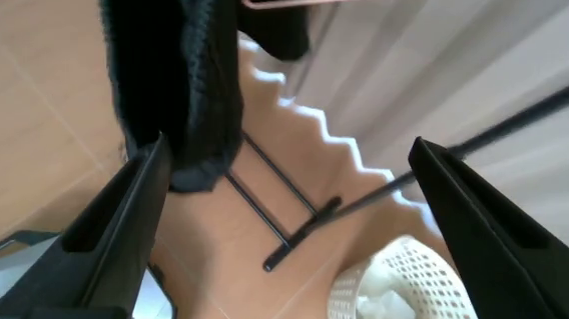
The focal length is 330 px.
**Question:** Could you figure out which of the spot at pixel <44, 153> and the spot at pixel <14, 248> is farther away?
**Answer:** spot at pixel <44, 153>

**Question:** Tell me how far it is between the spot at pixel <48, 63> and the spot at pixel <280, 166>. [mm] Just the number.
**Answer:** 1013

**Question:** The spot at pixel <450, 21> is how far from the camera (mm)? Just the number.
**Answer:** 795

